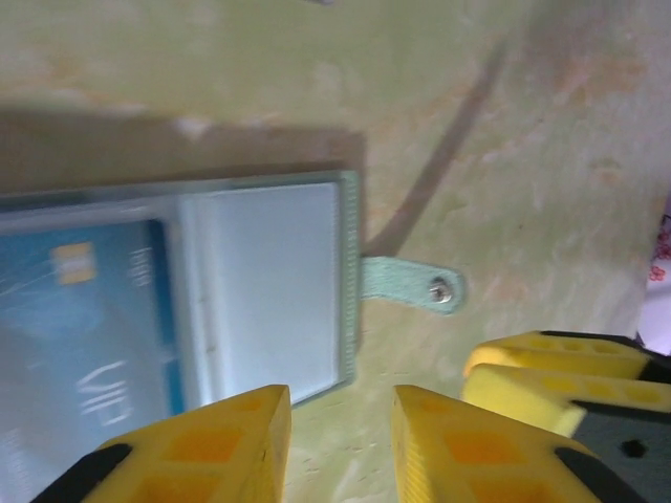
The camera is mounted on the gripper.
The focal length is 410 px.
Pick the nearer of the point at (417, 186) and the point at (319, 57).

the point at (319, 57)

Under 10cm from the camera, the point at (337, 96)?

no

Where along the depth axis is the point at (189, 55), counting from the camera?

13.1cm

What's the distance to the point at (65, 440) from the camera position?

12.4cm

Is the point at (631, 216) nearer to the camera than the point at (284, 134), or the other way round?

the point at (284, 134)

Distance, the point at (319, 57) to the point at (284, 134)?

3.4cm

